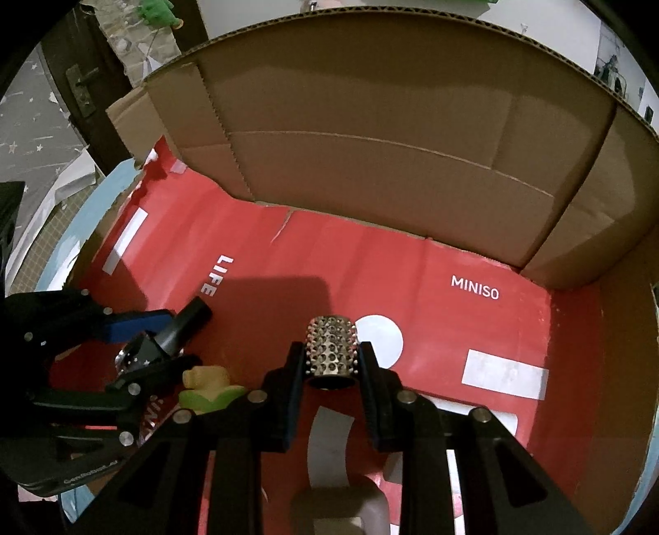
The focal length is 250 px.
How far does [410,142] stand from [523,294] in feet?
0.40

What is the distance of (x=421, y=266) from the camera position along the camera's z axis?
15.2cm

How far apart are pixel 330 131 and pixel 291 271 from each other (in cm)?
9.0

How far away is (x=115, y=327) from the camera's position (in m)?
0.11

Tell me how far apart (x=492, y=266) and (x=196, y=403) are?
0.19m

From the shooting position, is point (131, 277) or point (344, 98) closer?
point (344, 98)

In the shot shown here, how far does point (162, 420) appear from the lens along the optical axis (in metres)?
0.12

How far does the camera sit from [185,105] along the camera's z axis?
0.391 feet

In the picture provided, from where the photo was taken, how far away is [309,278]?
15.8cm

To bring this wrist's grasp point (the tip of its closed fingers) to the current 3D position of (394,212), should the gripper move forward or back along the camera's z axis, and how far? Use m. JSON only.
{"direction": "forward", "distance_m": 0.023}

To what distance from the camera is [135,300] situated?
15.0 centimetres

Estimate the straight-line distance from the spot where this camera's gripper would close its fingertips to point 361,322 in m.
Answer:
0.03

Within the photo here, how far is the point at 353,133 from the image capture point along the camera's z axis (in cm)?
11.3

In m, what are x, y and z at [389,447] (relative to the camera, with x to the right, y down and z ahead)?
(0.018, 0.050, 0.065)

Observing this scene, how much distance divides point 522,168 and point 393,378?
4.46 inches

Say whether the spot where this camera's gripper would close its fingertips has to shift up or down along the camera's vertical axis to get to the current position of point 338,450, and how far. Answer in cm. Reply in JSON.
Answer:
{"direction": "down", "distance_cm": 4.9}

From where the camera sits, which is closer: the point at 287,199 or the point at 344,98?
the point at 344,98

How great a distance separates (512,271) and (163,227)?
261 millimetres

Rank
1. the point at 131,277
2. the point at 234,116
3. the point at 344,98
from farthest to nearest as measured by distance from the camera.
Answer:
1. the point at 131,277
2. the point at 234,116
3. the point at 344,98

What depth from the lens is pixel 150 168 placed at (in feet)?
0.48

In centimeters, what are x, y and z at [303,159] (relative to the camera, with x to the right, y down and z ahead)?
(-1.6, -7.8, 14.1)

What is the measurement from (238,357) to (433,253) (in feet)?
0.45

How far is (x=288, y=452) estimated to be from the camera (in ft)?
0.37

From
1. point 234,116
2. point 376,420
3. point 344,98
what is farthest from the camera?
point 234,116

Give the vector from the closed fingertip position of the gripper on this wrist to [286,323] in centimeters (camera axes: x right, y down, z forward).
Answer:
(-2.7, -1.4, 1.8)

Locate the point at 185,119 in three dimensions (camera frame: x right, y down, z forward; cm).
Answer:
(-10.4, -12.1, 13.1)

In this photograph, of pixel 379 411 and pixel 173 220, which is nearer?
pixel 379 411
